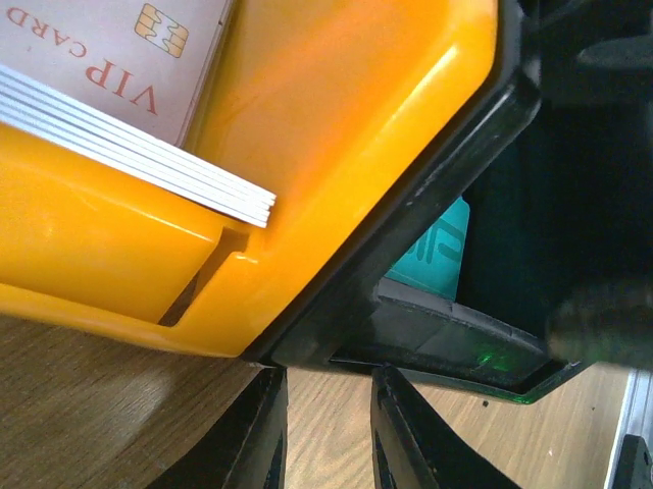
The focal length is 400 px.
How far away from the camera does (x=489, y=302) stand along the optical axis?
14.8cm

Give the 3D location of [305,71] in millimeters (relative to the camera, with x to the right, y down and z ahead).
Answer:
(-3, -31, 69)

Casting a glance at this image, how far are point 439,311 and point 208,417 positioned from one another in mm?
63

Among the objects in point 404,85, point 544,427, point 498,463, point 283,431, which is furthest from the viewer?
point 544,427

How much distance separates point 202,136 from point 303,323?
5.3 centimetres

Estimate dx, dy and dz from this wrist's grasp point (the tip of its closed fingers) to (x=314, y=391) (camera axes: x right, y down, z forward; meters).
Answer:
(-0.004, 0.010, 0.027)

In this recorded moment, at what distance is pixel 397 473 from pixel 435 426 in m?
0.02

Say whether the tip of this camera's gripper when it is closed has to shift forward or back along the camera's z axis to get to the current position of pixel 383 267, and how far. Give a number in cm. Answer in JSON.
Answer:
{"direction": "back", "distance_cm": 2.7}

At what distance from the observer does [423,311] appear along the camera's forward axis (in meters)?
0.08

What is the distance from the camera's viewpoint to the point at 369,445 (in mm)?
134

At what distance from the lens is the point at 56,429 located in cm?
8.0

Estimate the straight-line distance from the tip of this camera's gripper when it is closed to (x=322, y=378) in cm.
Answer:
3.1

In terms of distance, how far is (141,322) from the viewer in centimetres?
6.1

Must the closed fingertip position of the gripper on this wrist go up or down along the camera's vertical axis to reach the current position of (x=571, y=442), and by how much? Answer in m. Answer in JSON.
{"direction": "down", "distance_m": 0.083}

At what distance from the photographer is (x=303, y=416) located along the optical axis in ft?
0.39

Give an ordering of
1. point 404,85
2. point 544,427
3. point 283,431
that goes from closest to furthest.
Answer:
1. point 404,85
2. point 283,431
3. point 544,427

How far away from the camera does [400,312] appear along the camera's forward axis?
8.2 centimetres

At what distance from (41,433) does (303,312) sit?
5.9 cm

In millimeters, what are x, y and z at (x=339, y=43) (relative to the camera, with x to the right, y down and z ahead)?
(2, -33, 64)

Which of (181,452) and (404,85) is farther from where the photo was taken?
(181,452)

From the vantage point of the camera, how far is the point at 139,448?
0.09 m

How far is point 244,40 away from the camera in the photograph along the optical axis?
0.10 meters

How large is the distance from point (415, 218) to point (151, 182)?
0.04m

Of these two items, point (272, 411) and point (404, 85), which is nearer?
point (404, 85)

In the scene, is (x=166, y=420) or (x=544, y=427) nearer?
(x=166, y=420)

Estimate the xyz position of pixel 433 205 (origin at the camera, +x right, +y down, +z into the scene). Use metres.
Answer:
(0.017, -0.007, 0.061)

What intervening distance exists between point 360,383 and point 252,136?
0.305 ft
